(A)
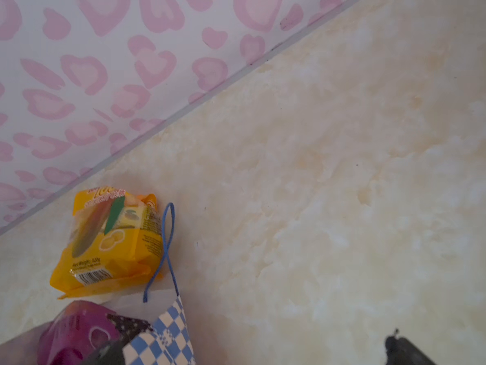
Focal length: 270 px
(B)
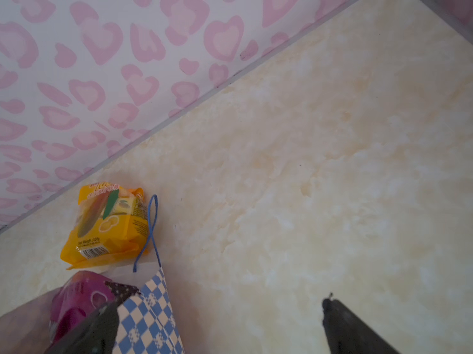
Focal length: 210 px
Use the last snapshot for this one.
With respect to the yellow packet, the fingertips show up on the right side of the frame.
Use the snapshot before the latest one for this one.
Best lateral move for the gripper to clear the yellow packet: right.
